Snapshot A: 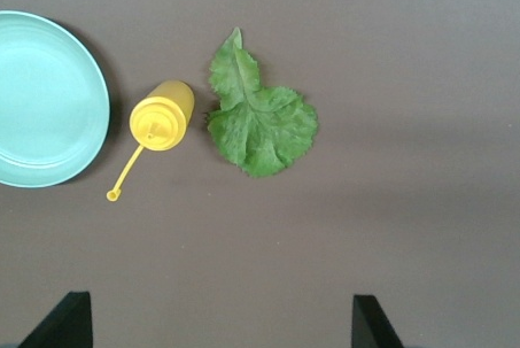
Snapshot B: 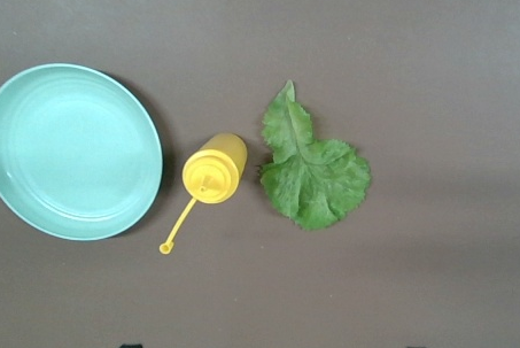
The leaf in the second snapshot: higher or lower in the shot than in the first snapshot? lower
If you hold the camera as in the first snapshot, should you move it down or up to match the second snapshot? up
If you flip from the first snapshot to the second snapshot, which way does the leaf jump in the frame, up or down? down
